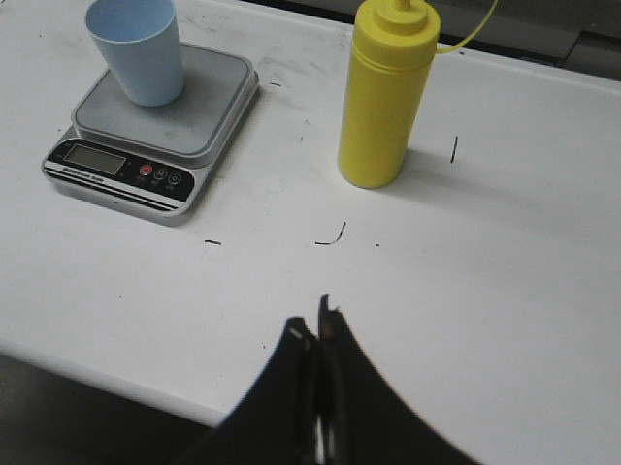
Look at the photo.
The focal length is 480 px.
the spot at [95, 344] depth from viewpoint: 15 inches
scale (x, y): [156, 127]
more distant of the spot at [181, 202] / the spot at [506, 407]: the spot at [181, 202]
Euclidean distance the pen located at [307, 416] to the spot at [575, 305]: no pen in view
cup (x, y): [137, 49]
